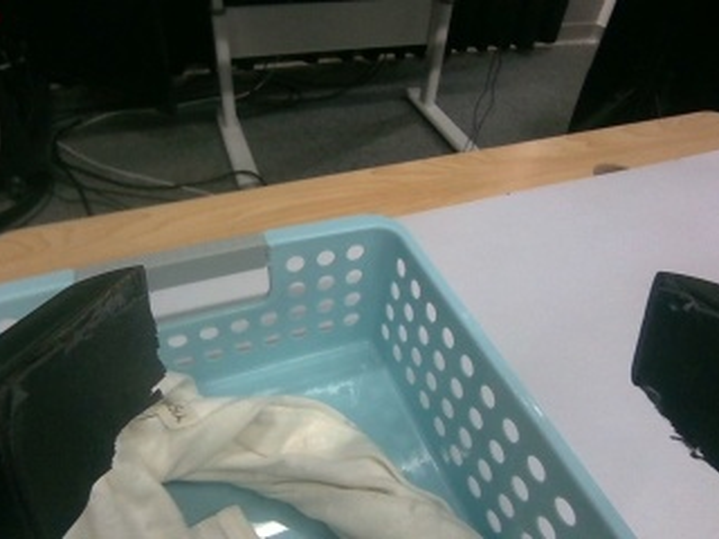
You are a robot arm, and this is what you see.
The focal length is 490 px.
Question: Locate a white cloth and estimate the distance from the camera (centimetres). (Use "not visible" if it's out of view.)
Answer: [286, 457], 21 centimeters

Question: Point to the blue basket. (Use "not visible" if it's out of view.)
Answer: [457, 371]

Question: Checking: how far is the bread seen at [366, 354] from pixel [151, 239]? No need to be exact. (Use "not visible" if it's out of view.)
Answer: not visible

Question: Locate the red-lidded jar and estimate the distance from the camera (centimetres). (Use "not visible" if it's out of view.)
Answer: not visible

